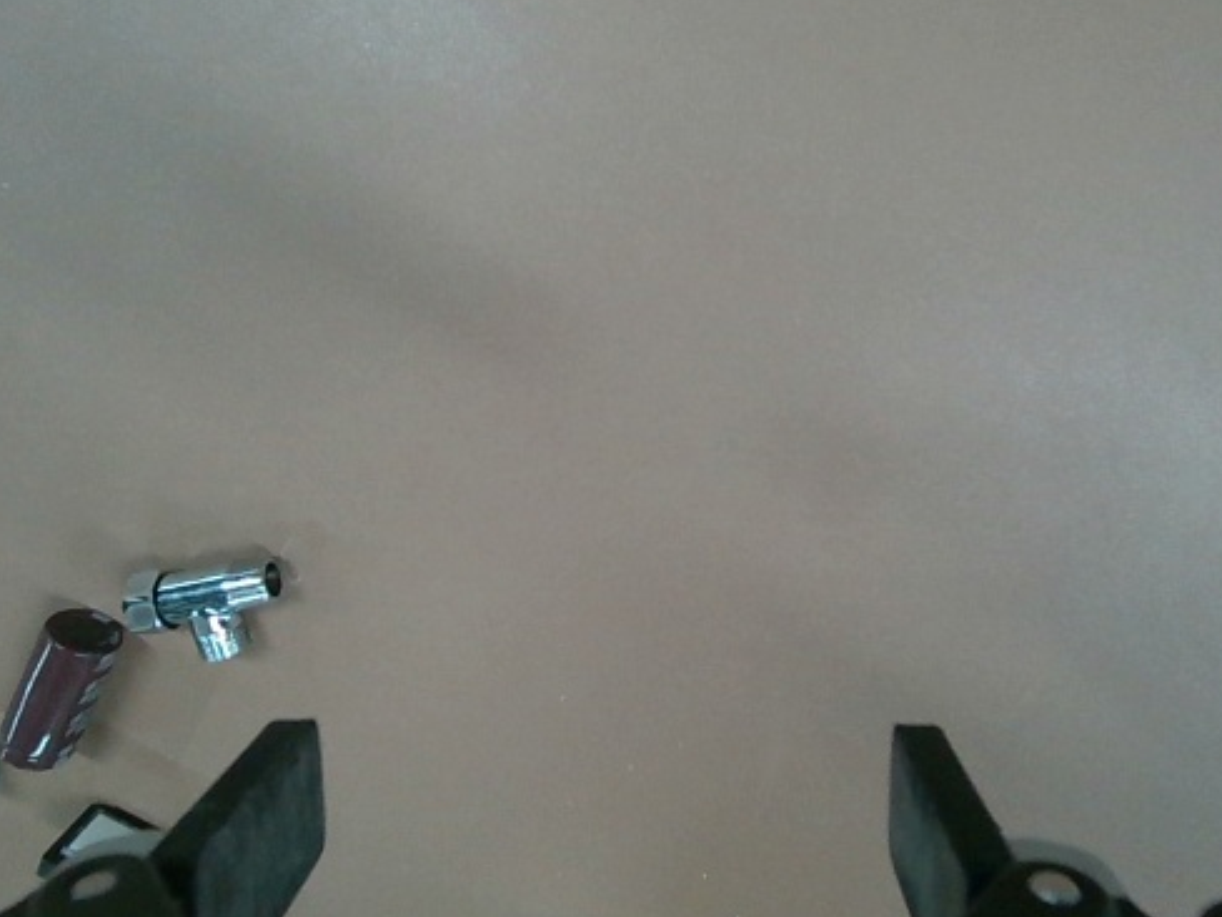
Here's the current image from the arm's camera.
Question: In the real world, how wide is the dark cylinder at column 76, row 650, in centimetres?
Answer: About 2.9cm

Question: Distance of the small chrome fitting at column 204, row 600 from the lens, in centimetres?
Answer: About 38.3cm

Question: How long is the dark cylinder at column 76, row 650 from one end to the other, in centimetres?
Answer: About 6.7cm

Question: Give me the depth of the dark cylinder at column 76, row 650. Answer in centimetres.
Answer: About 38.5cm

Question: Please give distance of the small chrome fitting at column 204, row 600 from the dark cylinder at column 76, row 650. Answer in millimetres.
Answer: About 57mm

